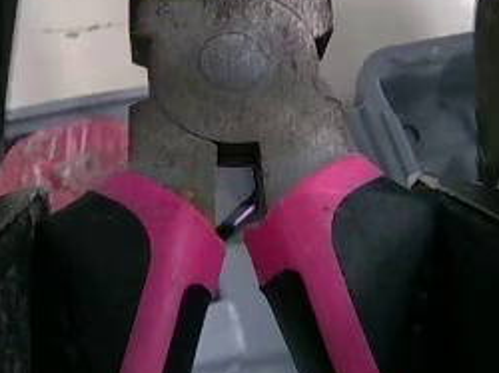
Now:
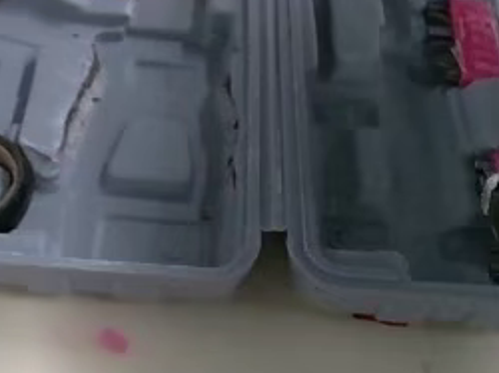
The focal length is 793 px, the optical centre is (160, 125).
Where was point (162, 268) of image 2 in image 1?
out of view
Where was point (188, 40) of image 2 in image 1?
hidden
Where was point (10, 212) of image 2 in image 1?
out of view
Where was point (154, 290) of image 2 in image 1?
out of view
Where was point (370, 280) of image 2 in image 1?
out of view
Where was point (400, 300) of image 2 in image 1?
out of view
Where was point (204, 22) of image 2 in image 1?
hidden
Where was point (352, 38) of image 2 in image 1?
out of view
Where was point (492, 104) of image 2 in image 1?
out of view
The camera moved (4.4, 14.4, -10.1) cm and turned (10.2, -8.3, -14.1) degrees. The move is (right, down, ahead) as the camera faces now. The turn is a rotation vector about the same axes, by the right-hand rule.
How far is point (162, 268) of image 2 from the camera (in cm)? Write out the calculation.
Match in image 1: out of view, so can't triangulate
Estimated depth ≈ 21.7 cm
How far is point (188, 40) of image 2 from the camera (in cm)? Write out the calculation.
Match in image 1: hidden, so can't triangulate
Estimated depth ≈ 29.3 cm
